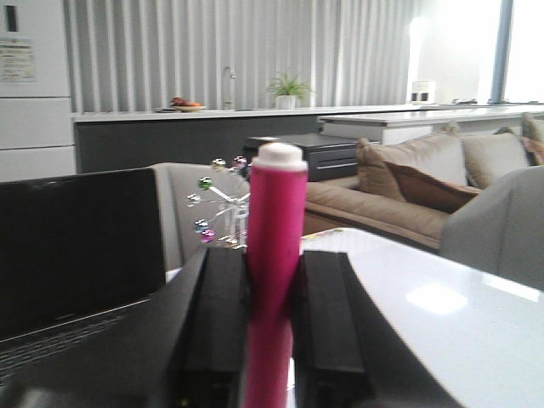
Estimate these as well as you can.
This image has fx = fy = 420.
<question>what is distance of point (527,182) to the camera
A) 102.5 centimetres
B) 145.9 centimetres</question>
<answer>A)</answer>
<question>From where this photo was taken, how far away is point (410,131)?
A) 247.1 centimetres
B) 411.5 centimetres</question>
<answer>A)</answer>
<question>Please report the distance between the lens and point (508,236).
A) 152.6 centimetres
B) 68.7 centimetres
C) 46.1 centimetres
D) 102.4 centimetres</question>
<answer>D)</answer>
<question>camera to point (414,182) distance pls
A) 356.7 centimetres
B) 155.3 centimetres
C) 102.4 centimetres
D) 235.3 centimetres</question>
<answer>B)</answer>
<question>Depth estimate for point (211,171), please.
A) 73.0 centimetres
B) 51.8 centimetres
C) 102.8 centimetres
D) 144.8 centimetres</question>
<answer>C)</answer>
